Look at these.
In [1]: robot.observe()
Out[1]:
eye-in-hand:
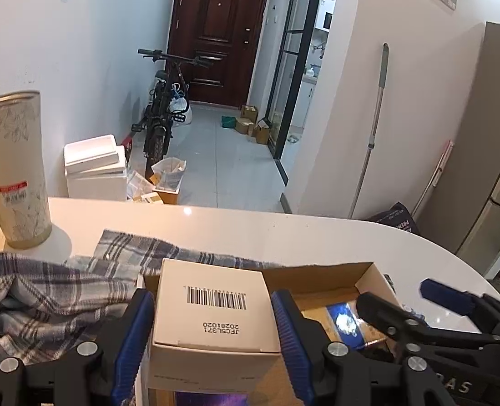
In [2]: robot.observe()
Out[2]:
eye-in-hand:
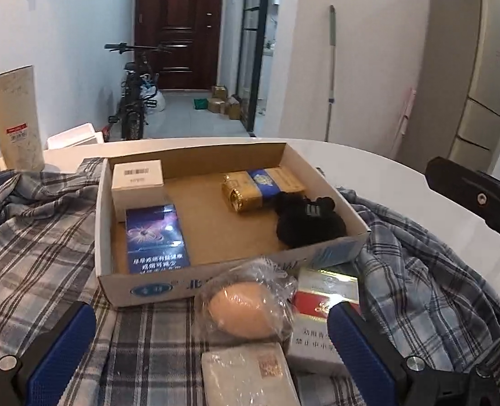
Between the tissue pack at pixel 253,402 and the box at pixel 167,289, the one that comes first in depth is the tissue pack.
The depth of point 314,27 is 50 inches.
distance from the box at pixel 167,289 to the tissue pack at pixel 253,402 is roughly 4 inches
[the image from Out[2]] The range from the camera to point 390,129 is 68 inches.
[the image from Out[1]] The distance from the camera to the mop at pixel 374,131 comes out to 53 inches.
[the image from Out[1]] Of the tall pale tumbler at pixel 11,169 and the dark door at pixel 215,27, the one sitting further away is the dark door.
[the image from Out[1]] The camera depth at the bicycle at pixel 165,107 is 85 inches.
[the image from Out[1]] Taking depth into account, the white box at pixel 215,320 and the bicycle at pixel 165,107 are 91 inches apart.
